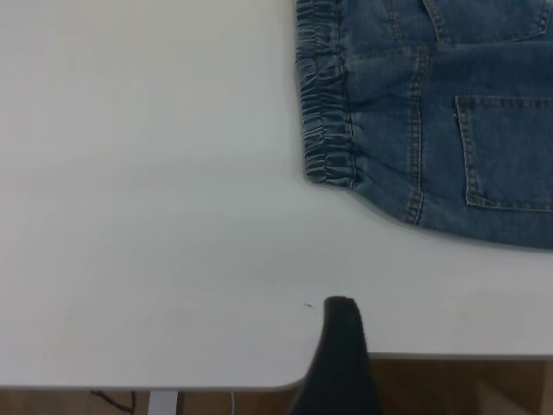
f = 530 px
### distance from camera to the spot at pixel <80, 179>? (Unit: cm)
48.9 centimeters.

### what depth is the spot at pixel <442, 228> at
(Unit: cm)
45.4 centimeters.

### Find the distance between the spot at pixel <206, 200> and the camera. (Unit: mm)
479 millimeters.

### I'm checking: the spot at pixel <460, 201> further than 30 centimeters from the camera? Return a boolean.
True

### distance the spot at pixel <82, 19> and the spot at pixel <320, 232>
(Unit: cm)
36.8 centimeters.

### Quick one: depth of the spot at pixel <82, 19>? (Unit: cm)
59.3 centimeters.

